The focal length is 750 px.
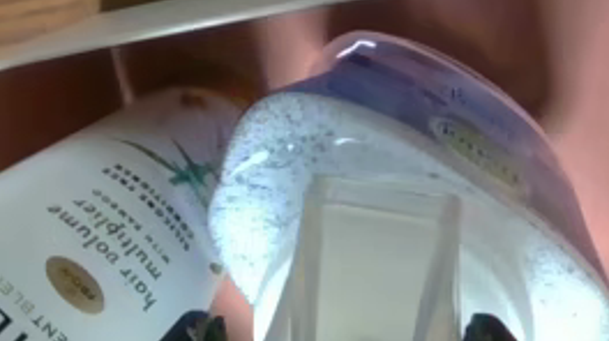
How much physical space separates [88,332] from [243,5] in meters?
0.080

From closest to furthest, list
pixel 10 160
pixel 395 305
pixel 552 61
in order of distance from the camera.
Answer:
pixel 395 305, pixel 10 160, pixel 552 61

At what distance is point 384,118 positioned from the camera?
12.8 centimetres

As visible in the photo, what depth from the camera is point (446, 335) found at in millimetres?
99

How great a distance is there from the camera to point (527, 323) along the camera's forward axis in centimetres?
12.9

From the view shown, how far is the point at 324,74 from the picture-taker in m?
0.143

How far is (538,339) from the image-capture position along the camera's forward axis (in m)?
0.133

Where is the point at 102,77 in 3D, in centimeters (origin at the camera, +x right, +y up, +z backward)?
(-6.5, 3.1, -24.4)

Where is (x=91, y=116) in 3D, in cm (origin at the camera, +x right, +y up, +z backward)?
(-6.5, 1.7, -23.2)

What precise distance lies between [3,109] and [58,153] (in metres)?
0.031

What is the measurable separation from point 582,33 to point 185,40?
128mm

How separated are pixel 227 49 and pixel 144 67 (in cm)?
3.0

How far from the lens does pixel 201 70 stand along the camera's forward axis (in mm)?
251

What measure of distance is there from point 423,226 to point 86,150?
0.279 feet

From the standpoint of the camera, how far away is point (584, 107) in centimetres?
23.5

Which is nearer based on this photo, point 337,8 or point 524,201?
point 524,201

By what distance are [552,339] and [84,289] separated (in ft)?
0.271

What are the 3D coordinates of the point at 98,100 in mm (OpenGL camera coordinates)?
(-65, 23, -237)

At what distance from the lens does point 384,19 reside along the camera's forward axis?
235 mm

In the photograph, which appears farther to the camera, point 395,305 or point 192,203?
point 192,203

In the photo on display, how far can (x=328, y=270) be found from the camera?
0.348 feet

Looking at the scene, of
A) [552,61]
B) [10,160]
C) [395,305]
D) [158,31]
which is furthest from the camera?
[552,61]
